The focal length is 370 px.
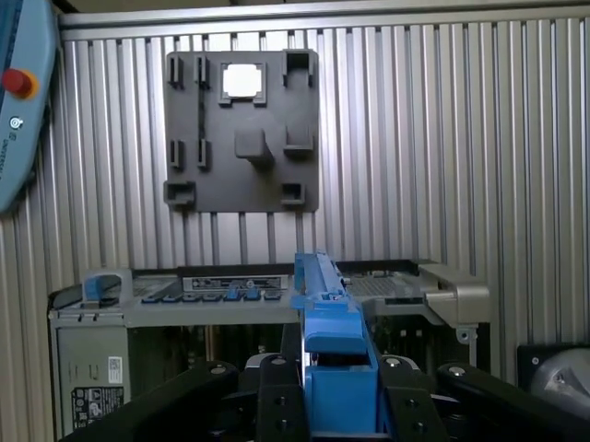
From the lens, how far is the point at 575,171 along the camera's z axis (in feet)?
1.668

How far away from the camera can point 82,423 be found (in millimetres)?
348

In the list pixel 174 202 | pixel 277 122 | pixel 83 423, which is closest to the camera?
pixel 83 423

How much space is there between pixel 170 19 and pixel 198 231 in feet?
0.972

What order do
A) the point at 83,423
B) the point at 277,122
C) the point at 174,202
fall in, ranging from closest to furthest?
1. the point at 83,423
2. the point at 174,202
3. the point at 277,122

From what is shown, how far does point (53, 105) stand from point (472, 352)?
60.5cm

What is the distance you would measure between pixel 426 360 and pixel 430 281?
0.512 feet

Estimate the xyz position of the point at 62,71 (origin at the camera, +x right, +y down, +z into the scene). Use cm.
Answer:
(-32.6, -21.7, 50.6)

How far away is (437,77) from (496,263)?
0.276 meters

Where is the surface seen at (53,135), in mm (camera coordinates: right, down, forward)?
(-335, -126, 503)

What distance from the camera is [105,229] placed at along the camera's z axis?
50.3 cm

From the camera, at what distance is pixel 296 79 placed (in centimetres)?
49.8

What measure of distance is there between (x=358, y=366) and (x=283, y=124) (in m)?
0.426

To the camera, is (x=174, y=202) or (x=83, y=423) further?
(x=174, y=202)

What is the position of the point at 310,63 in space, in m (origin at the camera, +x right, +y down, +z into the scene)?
(0.021, -0.216, 0.482)

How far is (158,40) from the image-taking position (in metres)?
0.512

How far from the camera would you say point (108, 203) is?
0.503m

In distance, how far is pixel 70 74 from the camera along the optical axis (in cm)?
50.6

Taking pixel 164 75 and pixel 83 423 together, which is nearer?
pixel 83 423

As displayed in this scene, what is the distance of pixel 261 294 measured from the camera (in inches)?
15.14

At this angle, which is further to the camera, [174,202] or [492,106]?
[492,106]

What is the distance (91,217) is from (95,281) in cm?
18.9

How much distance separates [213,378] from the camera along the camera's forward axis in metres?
0.106
